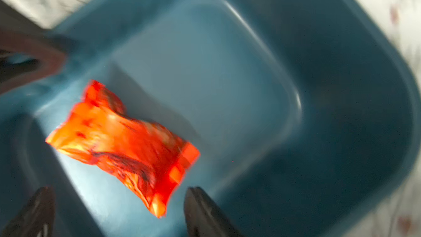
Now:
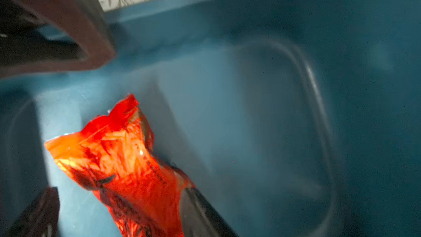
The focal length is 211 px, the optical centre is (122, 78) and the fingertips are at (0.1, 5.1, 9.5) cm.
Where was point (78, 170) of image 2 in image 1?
[76, 149]
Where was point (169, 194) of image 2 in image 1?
[143, 139]
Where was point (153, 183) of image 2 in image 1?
[129, 135]
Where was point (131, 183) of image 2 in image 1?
[115, 142]
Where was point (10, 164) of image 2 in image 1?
[32, 171]
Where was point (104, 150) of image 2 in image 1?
[87, 126]
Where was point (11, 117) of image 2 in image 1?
[21, 136]
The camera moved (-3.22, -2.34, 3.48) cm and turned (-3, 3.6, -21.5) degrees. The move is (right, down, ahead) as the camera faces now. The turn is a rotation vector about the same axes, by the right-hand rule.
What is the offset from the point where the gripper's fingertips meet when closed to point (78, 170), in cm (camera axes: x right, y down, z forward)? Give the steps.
In image 1: (76, 149)
Lens distortion: small
Without the rotation = (76, 149) rotated by (3, -3.6, 21.5) degrees = (42, 114)
Parallax in y = 114 - 170 = -56 px
Pixels from centre = 114 - 78 = 36 px
Depth = (focal length * move down - pixels from centre * move ahead) / parallax = (211 * (-2.34) - 36 * 3.48) / (-56) = (-493.74 - 125.28) / (-56) = -619.02 / (-56) = 11.1 cm
Right of the camera ~ -2.3 cm
Down from the camera ~ 4.5 cm
From the fingertips = (right, down, depth) - fingertips = (-2.3, 4.5, 11.1) - (0.1, 5.1, 9.5) = (-2.4, -0.6, 1.6) cm
Between the fingers? no
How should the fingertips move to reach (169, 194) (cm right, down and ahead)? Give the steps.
In image 1: (143, 139)
Lens distortion: small
Without the rotation = (143, 139) rotated by (3, -3.6, 21.5) degrees = (108, 128)
Parallax in y = 128 - 194 = -66 px
Pixels from centre = 128 - 78 = 50 px
Depth = (focal length * move down - pixels from centre * move ahead) / parallax = (211 * (-2.34) - 50 * 3.48) / (-66) = (-493.74 - 174) / (-66) = -667.74 / (-66) = 10.1 cm
Right of the camera ~ 2.3 cm
Down from the camera ~ 5.2 cm
From the fingertips = (right, down, depth) - fingertips = (2.3, 5.2, 10.1) - (0.1, 5.1, 9.5) = (2.2, 0.1, 0.6) cm
Between the fingers? maybe
